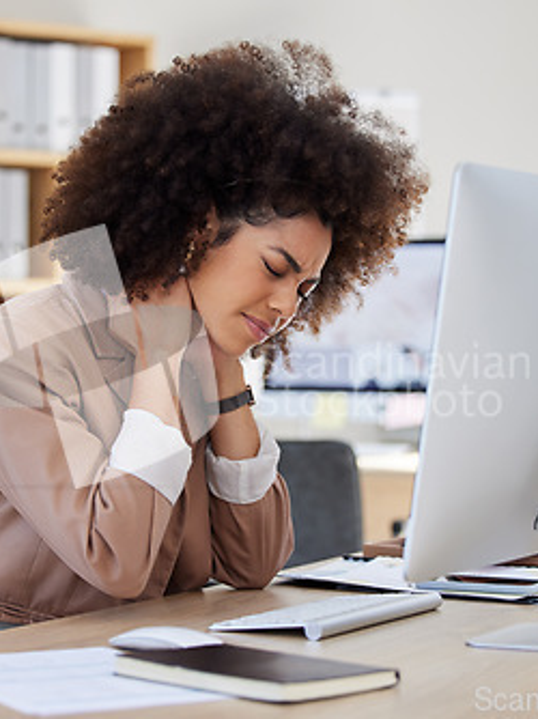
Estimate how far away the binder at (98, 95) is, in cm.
414.5
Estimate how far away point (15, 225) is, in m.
4.047
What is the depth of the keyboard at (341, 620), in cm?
142.8
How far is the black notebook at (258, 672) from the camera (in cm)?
110.7
